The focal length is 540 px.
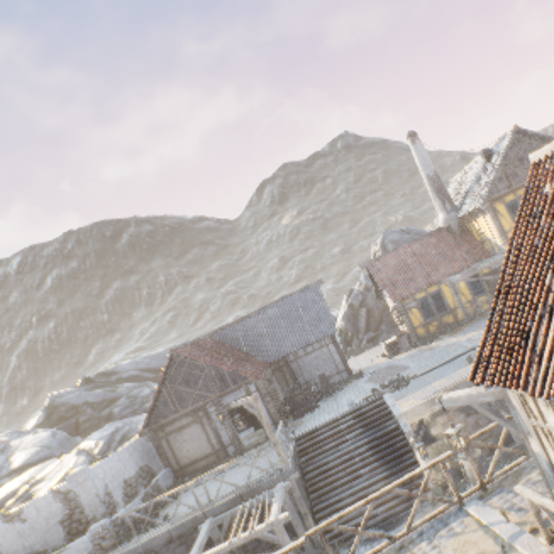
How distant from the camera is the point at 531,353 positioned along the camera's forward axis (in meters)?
7.30

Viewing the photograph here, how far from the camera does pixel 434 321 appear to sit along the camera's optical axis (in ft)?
103

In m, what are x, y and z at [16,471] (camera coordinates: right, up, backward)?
(-14.59, -11.16, -33.24)

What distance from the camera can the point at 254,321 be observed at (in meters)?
33.2

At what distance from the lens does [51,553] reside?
22096 millimetres

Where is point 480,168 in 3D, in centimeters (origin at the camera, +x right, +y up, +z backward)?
(1256, 663, -3177)

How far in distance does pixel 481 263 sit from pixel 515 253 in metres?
23.7

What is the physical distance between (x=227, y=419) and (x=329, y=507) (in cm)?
716

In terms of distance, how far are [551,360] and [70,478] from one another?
794 inches

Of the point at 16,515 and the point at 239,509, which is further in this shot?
the point at 16,515

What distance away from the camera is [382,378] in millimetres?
27494

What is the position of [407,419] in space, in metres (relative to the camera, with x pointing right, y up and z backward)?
(5.02, -5.35, -19.89)

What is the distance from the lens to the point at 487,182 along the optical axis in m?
28.4

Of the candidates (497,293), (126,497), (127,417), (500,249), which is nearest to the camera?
(497,293)

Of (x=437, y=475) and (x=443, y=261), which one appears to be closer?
(x=437, y=475)

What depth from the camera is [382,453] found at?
21.8 m

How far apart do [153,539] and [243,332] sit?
14.1 meters

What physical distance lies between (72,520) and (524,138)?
2789cm

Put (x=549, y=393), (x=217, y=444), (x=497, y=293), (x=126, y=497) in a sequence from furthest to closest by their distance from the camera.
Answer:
(x=217, y=444), (x=126, y=497), (x=497, y=293), (x=549, y=393)

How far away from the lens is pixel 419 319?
31.5 m

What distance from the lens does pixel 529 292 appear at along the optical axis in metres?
7.97

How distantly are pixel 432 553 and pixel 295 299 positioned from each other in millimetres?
23412

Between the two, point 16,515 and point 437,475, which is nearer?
point 437,475
